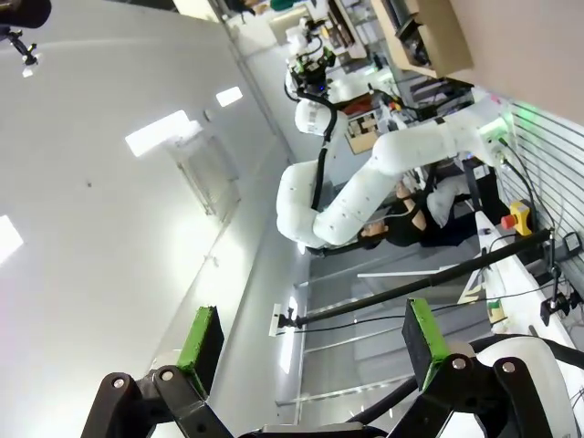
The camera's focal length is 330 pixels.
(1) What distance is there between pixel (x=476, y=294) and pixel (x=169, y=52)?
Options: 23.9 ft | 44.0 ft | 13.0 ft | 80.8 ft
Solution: 13.0 ft
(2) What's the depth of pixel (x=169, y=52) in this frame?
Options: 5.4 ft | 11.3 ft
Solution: 11.3 ft
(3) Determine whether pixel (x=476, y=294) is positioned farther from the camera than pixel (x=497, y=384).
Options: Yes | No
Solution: Yes
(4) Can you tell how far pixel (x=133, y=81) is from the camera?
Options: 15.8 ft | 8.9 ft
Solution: 8.9 ft
